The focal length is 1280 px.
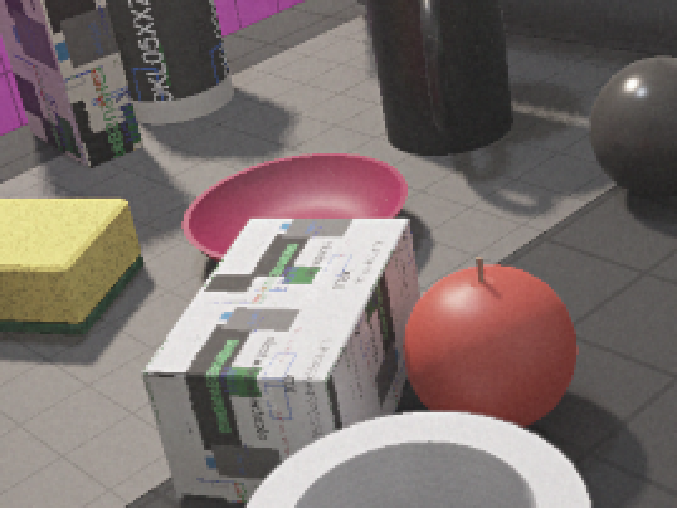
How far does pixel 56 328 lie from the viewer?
0.597 m

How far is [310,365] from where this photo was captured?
0.437 meters

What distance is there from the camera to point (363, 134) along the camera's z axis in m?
0.744

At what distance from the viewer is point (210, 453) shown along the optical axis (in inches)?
18.17

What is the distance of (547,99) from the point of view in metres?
0.746

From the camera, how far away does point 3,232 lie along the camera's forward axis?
2.029 ft
